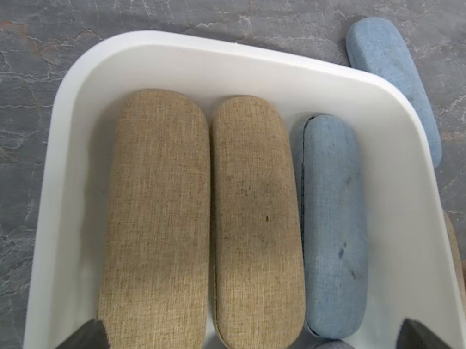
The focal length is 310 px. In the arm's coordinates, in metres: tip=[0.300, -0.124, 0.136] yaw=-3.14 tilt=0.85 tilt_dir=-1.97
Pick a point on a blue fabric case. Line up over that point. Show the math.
Blue fabric case: at (326, 146)
Where the gripper would land: (188, 296)
Offset right in the image ≈ 0.104 m
Offset up in the image ≈ 0.099 m
Image right, in the arm's axes = (cos(yaw), sin(yaw)) = (cos(-3.14), sin(-3.14)) = (-1.000, -0.002)
Image up, in the arm's axes = (-sin(yaw), cos(yaw)) = (0.002, -1.000)
Move = offset right × image right + offset up × image up = 0.104 × (-1.000, -0.002) + 0.099 × (0.002, -1.000) = (-0.104, -0.099) m
Target = tip + move = (0.300, -0.124) + (-0.104, -0.099) = (0.196, -0.223) m
Length of the move = √((-0.104)² + (-0.099)²) = 0.144 m
Lined up to begin with (within 0.02 m)? 0.144 ≥ 0.02, so no
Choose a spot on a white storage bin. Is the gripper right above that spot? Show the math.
White storage bin: at (209, 69)
Where the gripper would land: (188, 296)
Offset right in the image ≈ 0.001 m
Offset up in the image ≈ 0.127 m
Image right, in the arm's axes = (cos(yaw), sin(yaw)) = (cos(-3.14), sin(-3.14)) = (-1.000, -0.002)
Image up, in the arm's axes = (-sin(yaw), cos(yaw)) = (0.002, -1.000)
Move = offset right × image right + offset up × image up = 0.001 × (-1.000, -0.002) + 0.127 × (0.002, -1.000) = (-0.001, -0.127) m
Target = tip + move = (0.300, -0.124) + (-0.001, -0.127) = (0.299, -0.251) m
Length of the move = √((-0.001)² + (-0.127)²) = 0.127 m
Lined up (within 0.02 m)? 0.127 ≥ 0.02, so no
